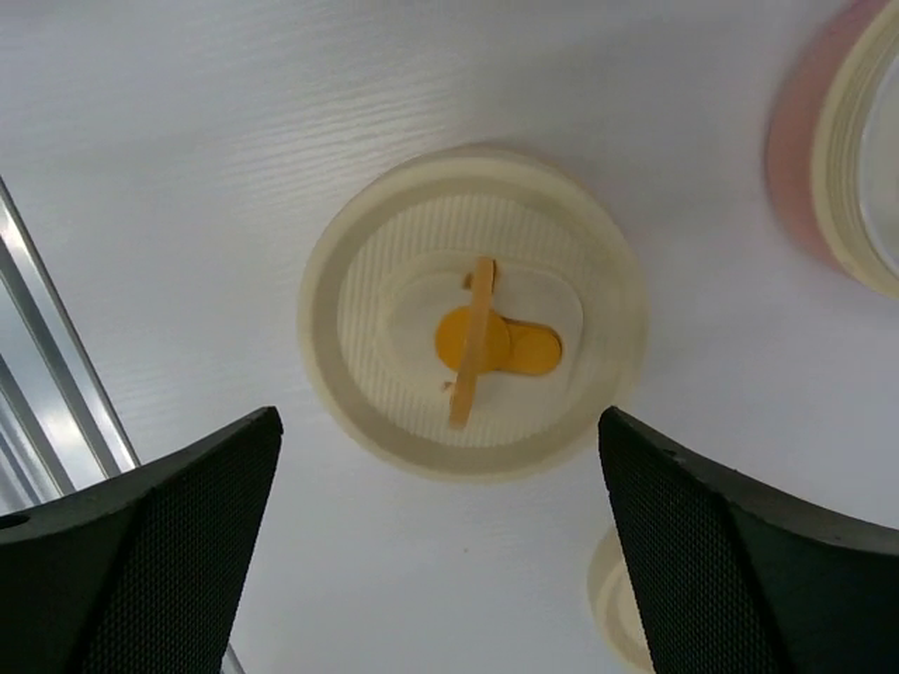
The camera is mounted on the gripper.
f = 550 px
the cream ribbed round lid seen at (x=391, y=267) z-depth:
18 cm.
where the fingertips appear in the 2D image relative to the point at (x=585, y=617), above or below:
Above.
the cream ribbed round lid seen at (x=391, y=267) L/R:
Left.
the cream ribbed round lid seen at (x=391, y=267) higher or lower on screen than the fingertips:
Higher.
